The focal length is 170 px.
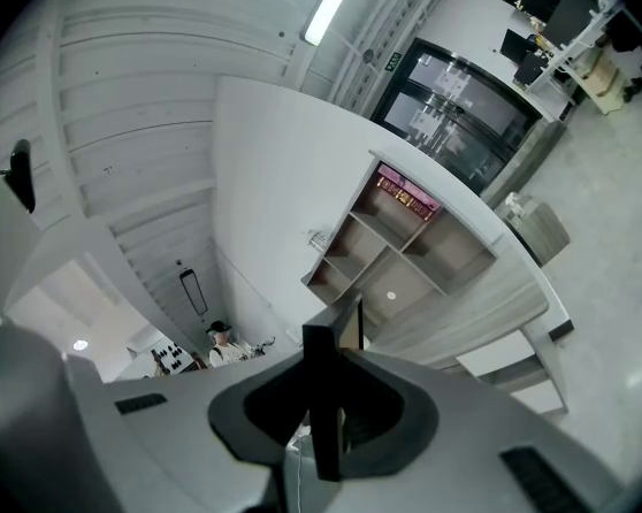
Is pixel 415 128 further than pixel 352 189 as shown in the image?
Yes

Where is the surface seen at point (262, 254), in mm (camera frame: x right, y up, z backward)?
(-534, 19, -1563)

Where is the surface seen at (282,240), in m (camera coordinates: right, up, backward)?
(-0.290, 0.118, -1.297)

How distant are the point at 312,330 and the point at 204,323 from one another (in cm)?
463.3

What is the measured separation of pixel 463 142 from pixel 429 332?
302.9 cm

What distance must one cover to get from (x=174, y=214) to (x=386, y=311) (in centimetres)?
225.3

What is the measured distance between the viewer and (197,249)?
7.120 feet

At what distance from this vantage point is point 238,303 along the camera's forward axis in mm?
2816

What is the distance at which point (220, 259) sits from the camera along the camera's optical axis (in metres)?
2.440

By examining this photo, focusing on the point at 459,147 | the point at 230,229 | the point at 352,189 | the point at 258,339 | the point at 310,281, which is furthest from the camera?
the point at 258,339

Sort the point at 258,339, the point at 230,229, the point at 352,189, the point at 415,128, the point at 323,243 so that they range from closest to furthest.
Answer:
1. the point at 352,189
2. the point at 323,243
3. the point at 230,229
4. the point at 415,128
5. the point at 258,339

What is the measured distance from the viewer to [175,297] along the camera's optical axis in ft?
7.665

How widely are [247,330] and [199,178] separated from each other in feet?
10.040

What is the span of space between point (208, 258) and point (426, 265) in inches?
111.39

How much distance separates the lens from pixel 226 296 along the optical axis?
320.6 centimetres

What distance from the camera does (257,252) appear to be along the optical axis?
1.617 meters

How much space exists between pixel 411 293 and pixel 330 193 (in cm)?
67.4

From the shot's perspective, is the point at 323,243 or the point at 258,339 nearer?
the point at 323,243

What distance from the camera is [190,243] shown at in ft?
6.607

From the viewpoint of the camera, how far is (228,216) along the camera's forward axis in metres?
1.694

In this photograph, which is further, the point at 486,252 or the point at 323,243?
the point at 323,243

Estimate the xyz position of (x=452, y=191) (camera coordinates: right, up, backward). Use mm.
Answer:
(497, 255, -550)

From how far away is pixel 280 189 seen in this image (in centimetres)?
108.5
